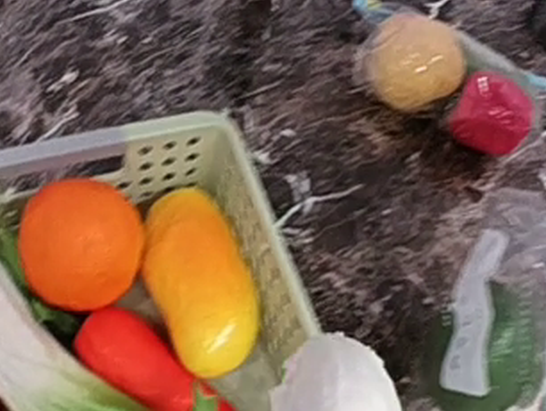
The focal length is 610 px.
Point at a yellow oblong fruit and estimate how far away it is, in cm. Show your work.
Location: (198, 277)
Edges: (154, 301), (245, 263)
Apparent size = √((245 - 154)² + (301 - 263)²) = 99 px
Physical size ≈ 5.5 cm
Depth = focal length · physical size / apparent size = 610 · 5.5 / 99 = 33.9 cm
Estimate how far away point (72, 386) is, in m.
0.27
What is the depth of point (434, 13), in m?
0.59
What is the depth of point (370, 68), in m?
0.47
